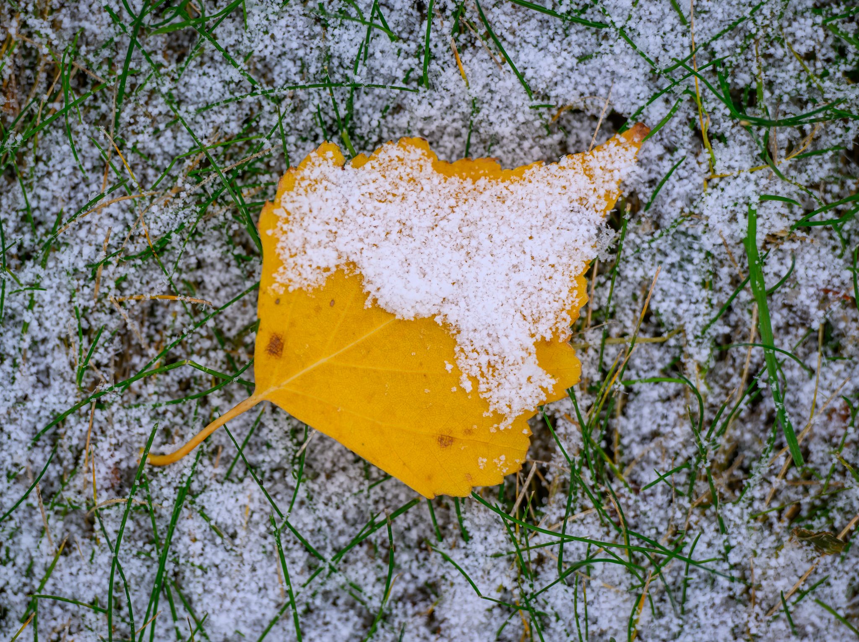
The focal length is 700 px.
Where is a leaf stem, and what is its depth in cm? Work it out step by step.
Position in the image: (204, 432)
Opposite edges: (153, 465), (261, 396)
Size in the image = sqrt((261 - 153)^2 + (465 - 396)^2) = 128 px
Actual size ≈ 1.6 cm
Distance = focal length * actual size / size in the image = 700 * 1.6 / 128 = 8.8 cm
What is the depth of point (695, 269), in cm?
9.4
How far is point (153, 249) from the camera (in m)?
0.093
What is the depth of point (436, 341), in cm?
8.2
